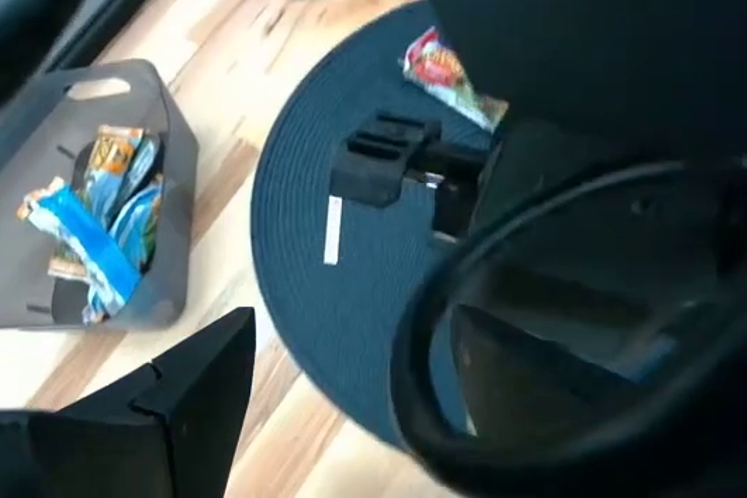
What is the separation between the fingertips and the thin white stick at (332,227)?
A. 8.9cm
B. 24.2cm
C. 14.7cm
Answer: B. 24.2cm
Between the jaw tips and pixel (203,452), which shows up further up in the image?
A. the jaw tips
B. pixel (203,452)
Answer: A. the jaw tips
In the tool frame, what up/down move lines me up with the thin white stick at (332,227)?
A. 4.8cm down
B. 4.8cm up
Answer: A. 4.8cm down
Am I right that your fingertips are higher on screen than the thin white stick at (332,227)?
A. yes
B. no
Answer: B. no
